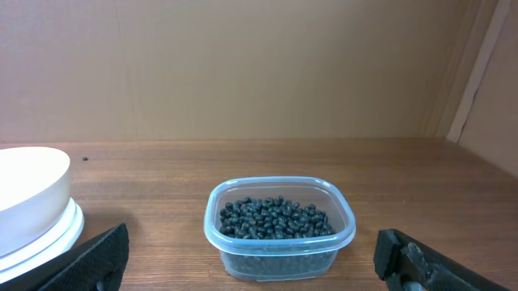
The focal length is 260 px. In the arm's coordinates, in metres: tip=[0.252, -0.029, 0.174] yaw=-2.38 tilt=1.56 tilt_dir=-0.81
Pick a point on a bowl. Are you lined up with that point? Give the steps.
Bowl: at (260, 259)
Where the gripper would land, going straight down: below the picture
Offset right in the picture ≈ 0.006 m
Offset up in the picture ≈ 0.113 m
Picture right, in the arm's axes = (cos(yaw), sin(yaw)) = (cos(-2.38), sin(-2.38)) = (-0.724, -0.690)
Picture up, in the arm's axes = (-sin(yaw), cos(yaw)) = (0.690, -0.724)
Move = offset right * picture right + offset up * picture up = 0.006 * (-0.724, -0.690) + 0.113 * (0.690, -0.724) = (0.074, -0.086) m
Target = tip + move = (0.252, -0.029) + (0.074, -0.086) = (0.326, -0.115) m
Length of the move = sqrt(0.074^2 + (-0.086)^2) = 0.113 m
Lined up (within 0.02 m)? 0.113 >= 0.02, so no
